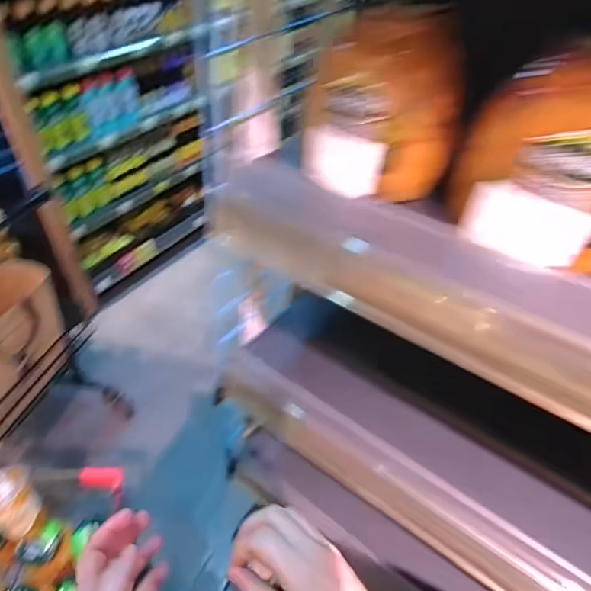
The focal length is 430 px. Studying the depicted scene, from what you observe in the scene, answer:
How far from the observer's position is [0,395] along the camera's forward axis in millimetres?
975

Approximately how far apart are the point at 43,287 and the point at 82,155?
3.424 feet

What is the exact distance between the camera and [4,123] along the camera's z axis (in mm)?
1434

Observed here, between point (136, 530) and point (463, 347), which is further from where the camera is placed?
point (136, 530)

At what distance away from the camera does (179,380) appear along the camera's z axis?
2164mm

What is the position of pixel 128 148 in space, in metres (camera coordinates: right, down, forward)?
(-0.841, -0.724, 2.062)

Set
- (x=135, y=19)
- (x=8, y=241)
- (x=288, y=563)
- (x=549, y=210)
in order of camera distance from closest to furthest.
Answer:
(x=549, y=210) → (x=288, y=563) → (x=8, y=241) → (x=135, y=19)

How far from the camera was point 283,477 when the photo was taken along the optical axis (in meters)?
0.697

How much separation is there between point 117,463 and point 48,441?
46.9 cm

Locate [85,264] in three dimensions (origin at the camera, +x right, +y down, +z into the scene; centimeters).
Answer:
(-112.1, -16.1, 214.9)

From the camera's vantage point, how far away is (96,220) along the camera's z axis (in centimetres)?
212.1

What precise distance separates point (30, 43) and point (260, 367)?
5.433ft

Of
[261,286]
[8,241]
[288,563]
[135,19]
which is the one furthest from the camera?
[135,19]

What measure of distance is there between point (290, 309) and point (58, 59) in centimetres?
167.2

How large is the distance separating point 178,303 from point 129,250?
482 millimetres

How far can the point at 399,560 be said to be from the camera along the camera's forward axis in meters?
0.653

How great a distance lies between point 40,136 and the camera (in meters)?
1.633

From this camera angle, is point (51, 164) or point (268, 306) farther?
point (51, 164)

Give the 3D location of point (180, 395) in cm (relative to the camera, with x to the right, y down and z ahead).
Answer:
(-61.1, 51.9, 215.3)

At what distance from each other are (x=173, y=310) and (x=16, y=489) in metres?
1.460

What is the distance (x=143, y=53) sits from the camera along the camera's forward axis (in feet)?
6.388

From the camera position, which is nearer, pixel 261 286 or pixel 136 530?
pixel 136 530

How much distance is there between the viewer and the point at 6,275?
1.037 m
